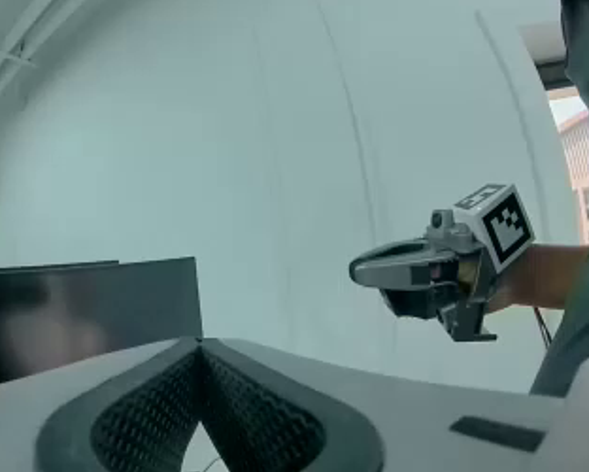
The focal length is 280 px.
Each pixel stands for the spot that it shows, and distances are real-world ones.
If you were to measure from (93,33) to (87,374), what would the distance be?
2247mm

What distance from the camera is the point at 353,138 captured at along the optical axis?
0.917 m

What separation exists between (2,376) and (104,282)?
21.7 cm

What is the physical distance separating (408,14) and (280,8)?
1.614 feet

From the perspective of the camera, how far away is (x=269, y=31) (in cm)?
98.6

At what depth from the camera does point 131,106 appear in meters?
1.188

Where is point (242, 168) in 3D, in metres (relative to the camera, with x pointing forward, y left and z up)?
(1.022, 0.182, 0.246)

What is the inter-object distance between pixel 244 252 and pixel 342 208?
1.209 feet

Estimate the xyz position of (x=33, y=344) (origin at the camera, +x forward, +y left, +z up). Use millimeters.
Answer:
(268, 333, -164)

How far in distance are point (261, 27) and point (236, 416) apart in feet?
4.203

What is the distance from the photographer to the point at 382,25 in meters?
0.872

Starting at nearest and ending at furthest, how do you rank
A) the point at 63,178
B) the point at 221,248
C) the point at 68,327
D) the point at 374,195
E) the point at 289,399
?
the point at 289,399, the point at 68,327, the point at 374,195, the point at 221,248, the point at 63,178

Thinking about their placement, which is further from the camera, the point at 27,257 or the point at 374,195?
the point at 27,257

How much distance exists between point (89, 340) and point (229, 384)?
413mm

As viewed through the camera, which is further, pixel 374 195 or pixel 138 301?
pixel 374 195

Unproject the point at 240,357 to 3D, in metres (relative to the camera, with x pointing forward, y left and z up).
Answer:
(0.097, 0.017, -0.043)

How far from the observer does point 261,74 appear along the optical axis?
0.999 meters

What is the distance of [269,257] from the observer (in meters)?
0.995

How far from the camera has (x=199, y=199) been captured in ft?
3.526

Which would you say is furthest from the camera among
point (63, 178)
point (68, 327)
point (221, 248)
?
point (63, 178)

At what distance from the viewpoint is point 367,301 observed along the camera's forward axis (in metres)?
0.910

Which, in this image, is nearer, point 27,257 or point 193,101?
point 193,101

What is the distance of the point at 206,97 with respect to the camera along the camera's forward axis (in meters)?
1.064
